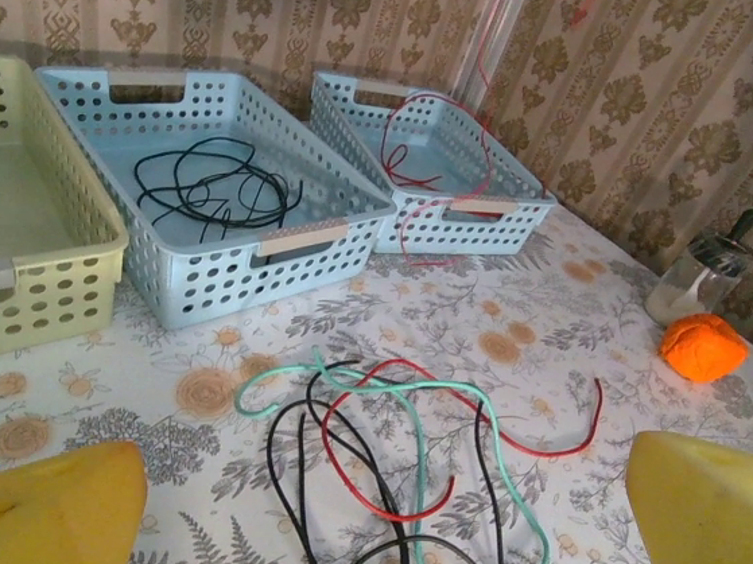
I need to move sideways to line up with the light blue basket at column 191, row 283, and the move is 0.128 metres left.
Along where the gripper points, the separation between its tips and the light blue basket at column 191, row 283 is 0.249 metres.
From the fingertips, the distance to the yellow basket at column 34, row 237 comes to 0.421 metres.
